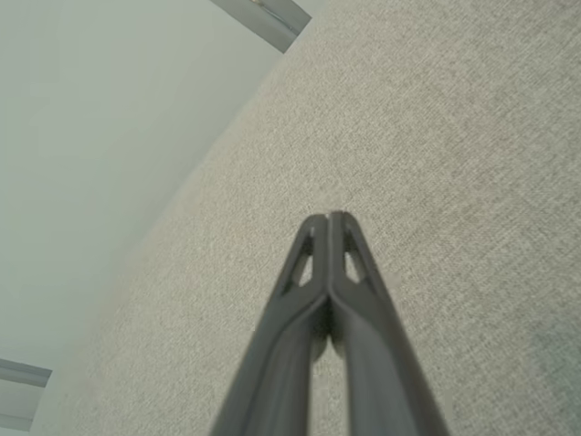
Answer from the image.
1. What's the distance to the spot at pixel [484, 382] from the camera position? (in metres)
About 0.147 metres.
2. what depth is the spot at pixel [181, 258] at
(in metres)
I'd estimate 0.382 metres.
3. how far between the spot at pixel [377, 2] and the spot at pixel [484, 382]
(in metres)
I'd say 0.245 metres.
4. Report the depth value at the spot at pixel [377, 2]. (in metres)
Estimated at 0.292 metres.
